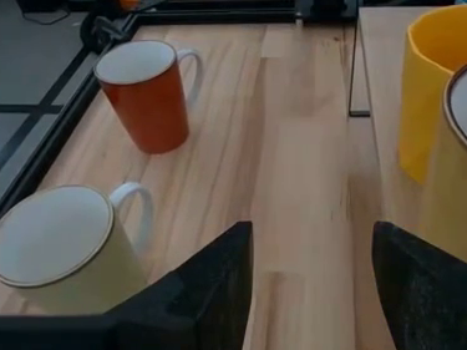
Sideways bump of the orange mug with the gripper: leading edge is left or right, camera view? left
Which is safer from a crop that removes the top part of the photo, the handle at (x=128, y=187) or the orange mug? the handle
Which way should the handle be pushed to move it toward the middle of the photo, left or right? right
